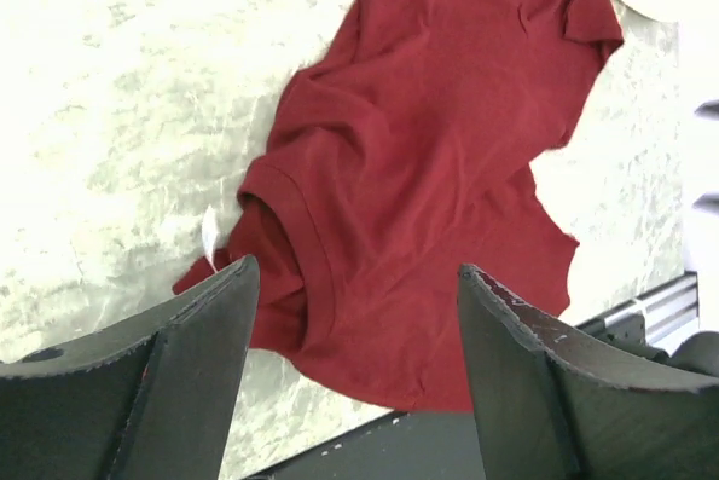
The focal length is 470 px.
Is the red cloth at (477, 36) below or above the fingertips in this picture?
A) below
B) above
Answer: B)
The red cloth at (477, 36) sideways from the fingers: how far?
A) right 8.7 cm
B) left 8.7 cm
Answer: A)
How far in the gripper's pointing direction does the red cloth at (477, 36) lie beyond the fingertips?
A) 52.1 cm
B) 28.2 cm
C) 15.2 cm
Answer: B)
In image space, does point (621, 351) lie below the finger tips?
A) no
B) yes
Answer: B)
